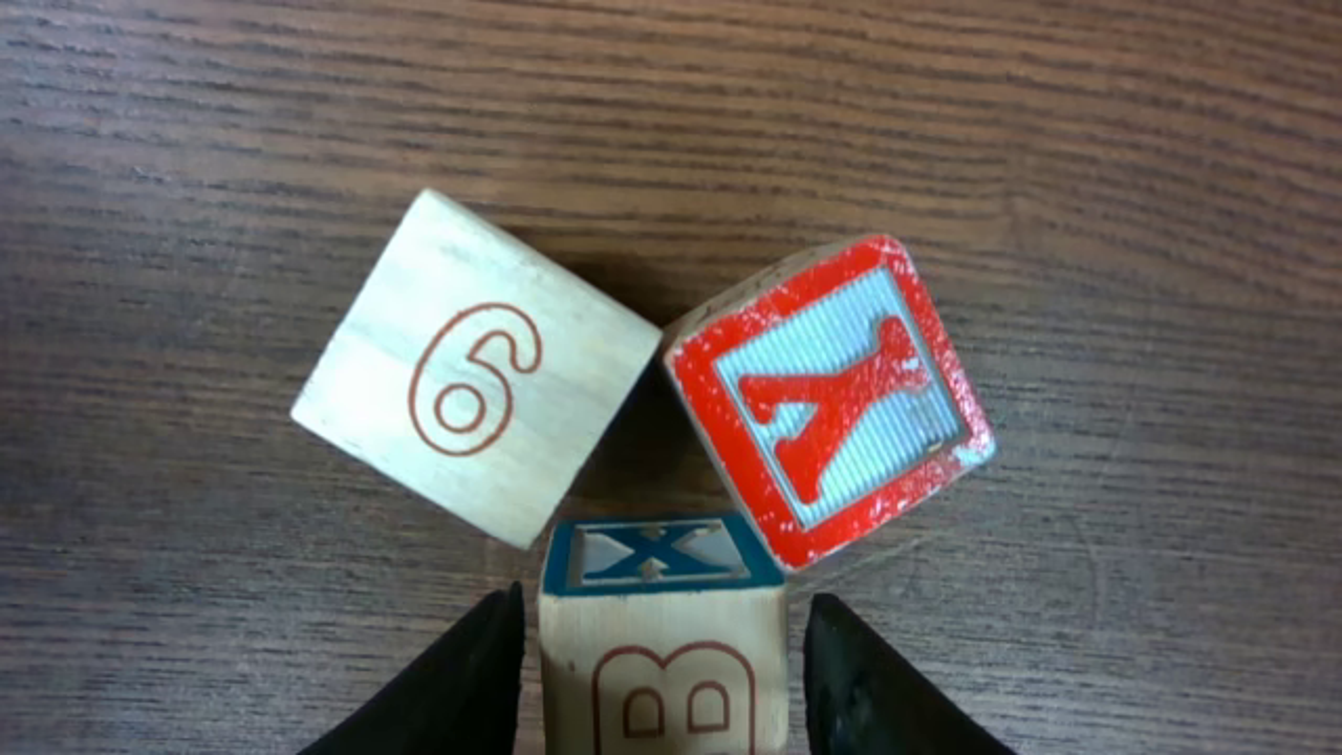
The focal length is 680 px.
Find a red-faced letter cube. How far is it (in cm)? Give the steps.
Position in the image: (831, 399)
Endpoints: (768, 278), (895, 514)
Size in the image = √((895 - 768)² + (514 - 278)²) = 268 px
True size ≈ 3.1 cm
Depth = focal length · true size / size in the image = 680 · 3.1 / 268 = 7.9 cm
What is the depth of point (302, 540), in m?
0.10
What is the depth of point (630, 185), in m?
0.10
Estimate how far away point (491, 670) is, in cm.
7.9
